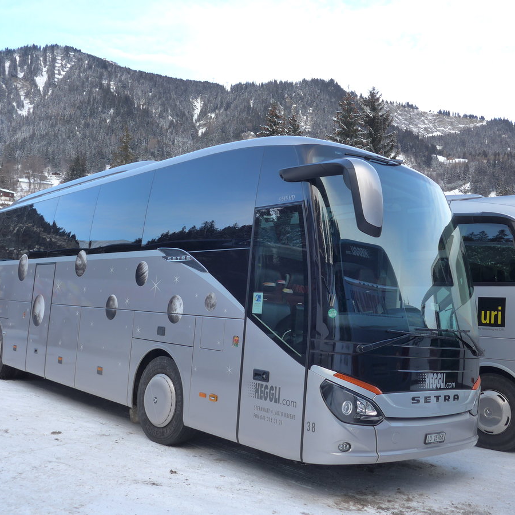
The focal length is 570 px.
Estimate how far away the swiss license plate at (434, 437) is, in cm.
552.3
